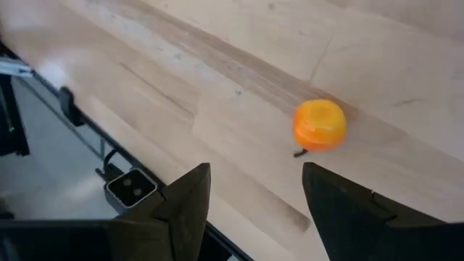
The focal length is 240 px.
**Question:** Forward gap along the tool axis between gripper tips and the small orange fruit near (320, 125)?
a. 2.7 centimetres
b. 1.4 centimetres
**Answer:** a

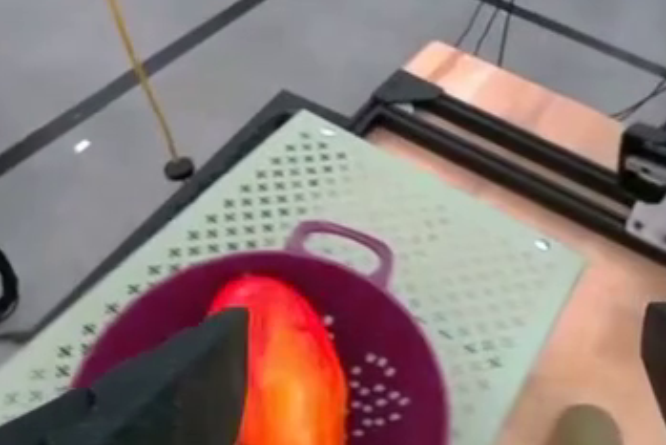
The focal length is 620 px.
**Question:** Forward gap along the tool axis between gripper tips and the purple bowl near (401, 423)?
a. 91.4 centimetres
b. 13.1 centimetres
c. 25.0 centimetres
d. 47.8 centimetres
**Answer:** b

